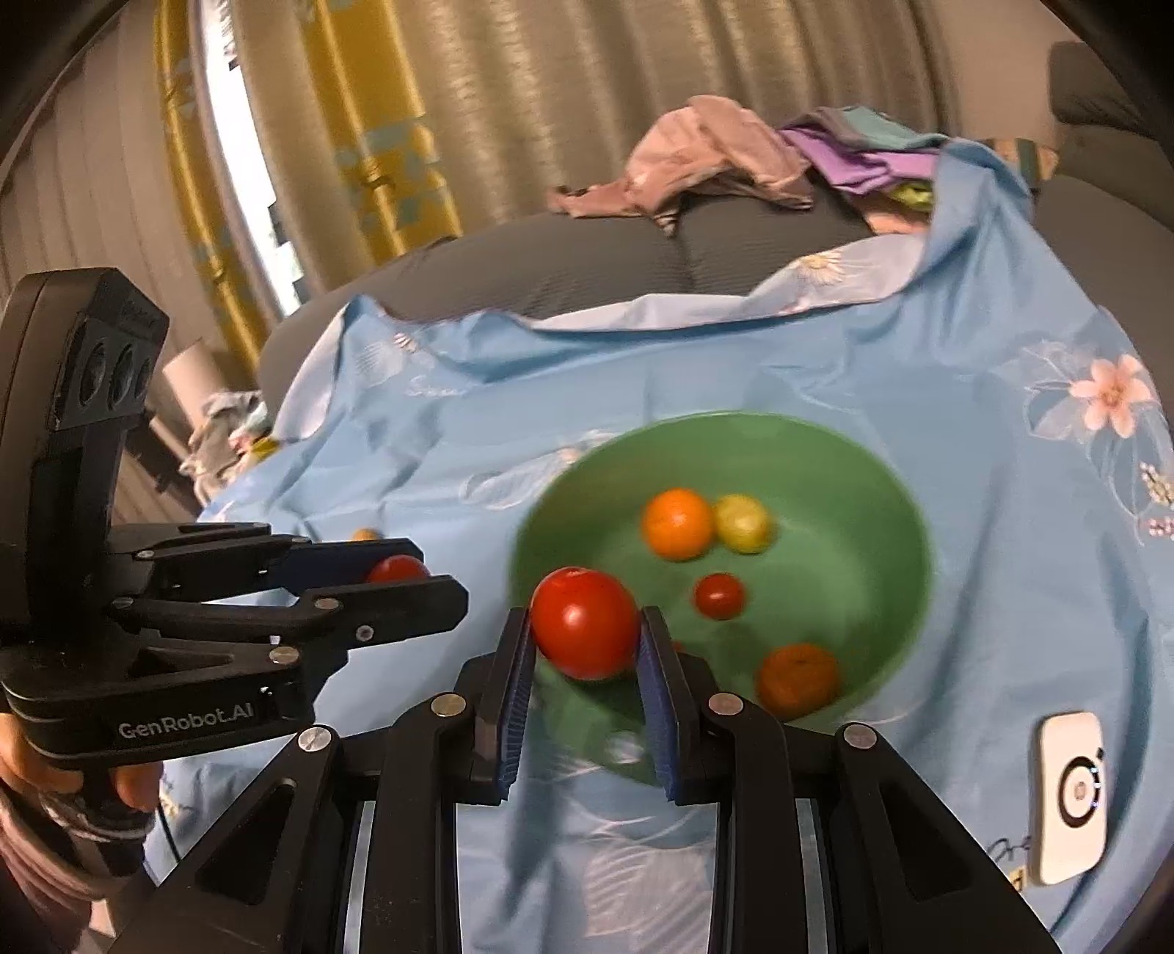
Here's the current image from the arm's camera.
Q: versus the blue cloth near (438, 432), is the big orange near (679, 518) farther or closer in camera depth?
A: Closer.
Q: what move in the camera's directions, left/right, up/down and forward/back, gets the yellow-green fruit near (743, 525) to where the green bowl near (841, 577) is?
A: Right by 5.4 cm; down by 3.1 cm; back by 3.2 cm.
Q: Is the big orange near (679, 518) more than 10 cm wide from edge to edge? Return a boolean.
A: False
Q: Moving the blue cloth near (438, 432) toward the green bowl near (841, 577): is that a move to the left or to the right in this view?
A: Right.
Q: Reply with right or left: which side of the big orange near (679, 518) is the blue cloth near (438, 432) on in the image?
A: Left.
